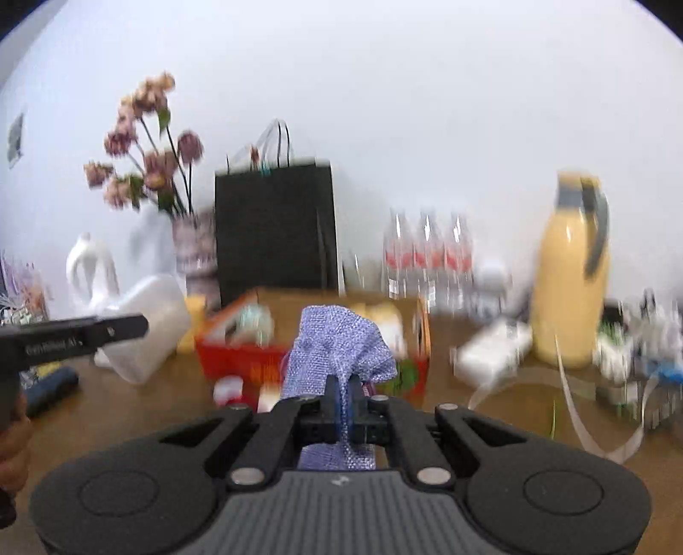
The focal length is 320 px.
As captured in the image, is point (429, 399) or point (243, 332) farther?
point (243, 332)

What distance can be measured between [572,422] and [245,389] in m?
0.450

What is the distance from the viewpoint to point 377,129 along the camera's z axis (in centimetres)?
59.9

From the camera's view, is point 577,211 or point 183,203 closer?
point 577,211

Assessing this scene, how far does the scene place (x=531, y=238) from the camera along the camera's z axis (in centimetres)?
59.6

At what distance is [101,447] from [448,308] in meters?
0.688

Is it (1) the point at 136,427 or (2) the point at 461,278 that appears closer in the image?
(1) the point at 136,427

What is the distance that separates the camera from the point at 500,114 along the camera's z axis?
0.517 meters

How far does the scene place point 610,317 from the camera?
517 millimetres

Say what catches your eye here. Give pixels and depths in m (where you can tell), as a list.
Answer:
- box (239, 357): 0.420 m
- purple knit cloth (337, 342)
- yellow plush (384, 318)

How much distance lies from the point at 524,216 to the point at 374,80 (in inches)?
17.30

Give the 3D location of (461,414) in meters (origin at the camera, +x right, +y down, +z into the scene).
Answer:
(0.034, 0.031, 0.083)

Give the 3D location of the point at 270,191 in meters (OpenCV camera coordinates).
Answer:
(-0.146, -0.235, 0.602)

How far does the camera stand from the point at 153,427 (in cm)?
33.9

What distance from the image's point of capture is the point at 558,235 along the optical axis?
417 mm

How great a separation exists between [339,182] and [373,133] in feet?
0.442

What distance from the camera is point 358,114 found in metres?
0.596

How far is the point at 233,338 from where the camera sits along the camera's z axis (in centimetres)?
54.0
